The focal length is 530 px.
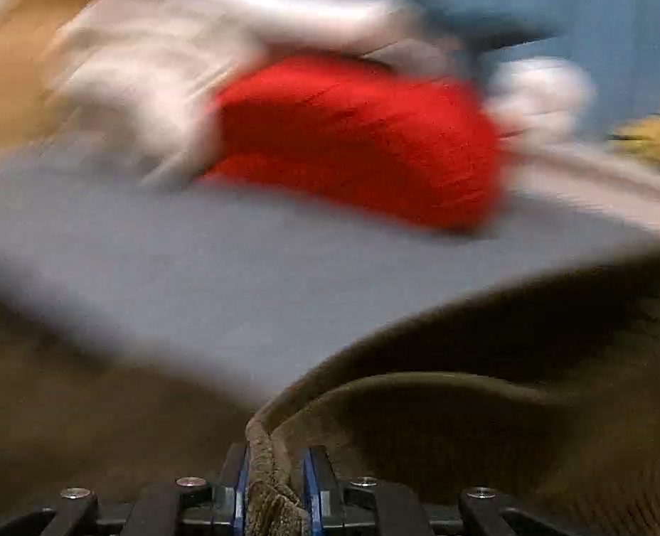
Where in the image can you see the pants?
(276, 525)

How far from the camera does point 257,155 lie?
1040 mm

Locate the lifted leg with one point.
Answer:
(603, 446)

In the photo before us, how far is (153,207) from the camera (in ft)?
2.985

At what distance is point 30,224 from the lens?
80.0 cm

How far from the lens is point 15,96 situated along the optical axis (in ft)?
4.285

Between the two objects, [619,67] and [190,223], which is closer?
[190,223]

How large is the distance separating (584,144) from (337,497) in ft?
5.259

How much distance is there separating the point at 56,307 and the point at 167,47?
81.5 centimetres

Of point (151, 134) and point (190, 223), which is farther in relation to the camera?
point (151, 134)

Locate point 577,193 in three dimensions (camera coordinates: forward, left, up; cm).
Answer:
(128.4, -64.9, 21.0)

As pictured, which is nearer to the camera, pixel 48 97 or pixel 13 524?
pixel 13 524

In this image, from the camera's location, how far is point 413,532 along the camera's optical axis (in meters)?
0.077

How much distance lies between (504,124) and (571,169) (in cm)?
21.6

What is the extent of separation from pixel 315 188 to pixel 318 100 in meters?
0.173

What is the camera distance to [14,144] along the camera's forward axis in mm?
1353

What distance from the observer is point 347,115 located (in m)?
0.911

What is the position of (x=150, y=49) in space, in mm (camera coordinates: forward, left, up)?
(1145, 411, 532)

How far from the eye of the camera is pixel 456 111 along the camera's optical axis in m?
1.025
